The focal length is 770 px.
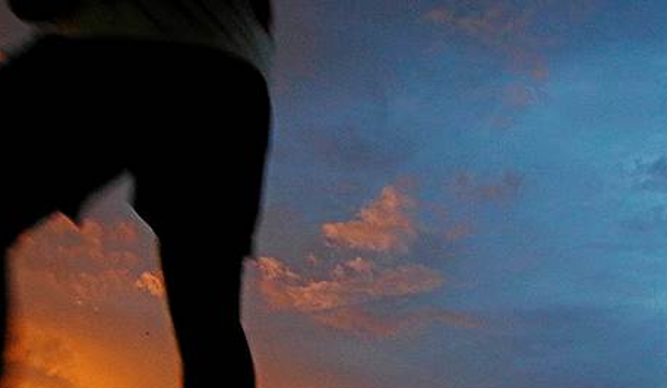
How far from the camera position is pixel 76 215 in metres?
1.75

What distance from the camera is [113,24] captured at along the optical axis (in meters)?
1.63

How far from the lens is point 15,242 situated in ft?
5.23

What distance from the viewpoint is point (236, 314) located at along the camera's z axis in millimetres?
1791

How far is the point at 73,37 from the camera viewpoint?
63.0 inches
